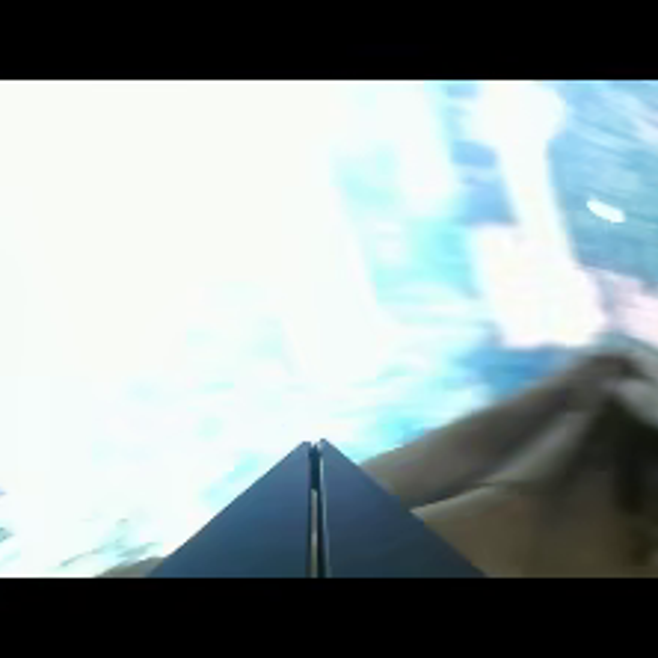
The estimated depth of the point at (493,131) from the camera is 43 centimeters.
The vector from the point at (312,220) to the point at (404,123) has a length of 8 centimeters.
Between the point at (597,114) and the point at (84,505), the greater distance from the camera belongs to the point at (597,114).
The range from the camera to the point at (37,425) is 33 centimeters.
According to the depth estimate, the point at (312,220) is 38 centimeters from the camera.
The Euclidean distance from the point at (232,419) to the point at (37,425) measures 9 centimeters.
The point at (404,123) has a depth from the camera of 41 centimeters.
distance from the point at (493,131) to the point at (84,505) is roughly 31 centimeters
